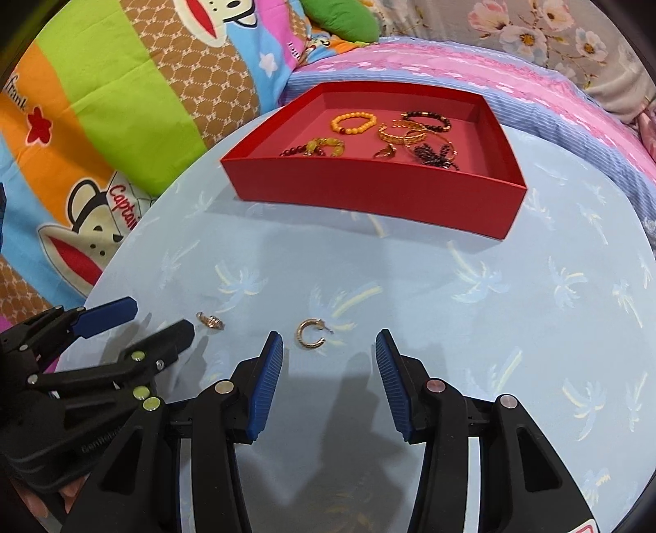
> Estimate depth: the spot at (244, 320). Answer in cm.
Maybe 15.7 centimetres.
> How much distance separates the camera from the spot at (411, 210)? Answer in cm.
It's about 17.0 centimetres away.
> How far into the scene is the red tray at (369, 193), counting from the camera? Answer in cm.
The red tray at (369, 193) sits about 17.2 centimetres away.
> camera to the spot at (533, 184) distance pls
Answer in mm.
That's 186 millimetres.
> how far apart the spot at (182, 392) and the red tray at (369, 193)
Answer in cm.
It's about 18.8 centimetres.
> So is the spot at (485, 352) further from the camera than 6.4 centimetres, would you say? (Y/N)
Y.
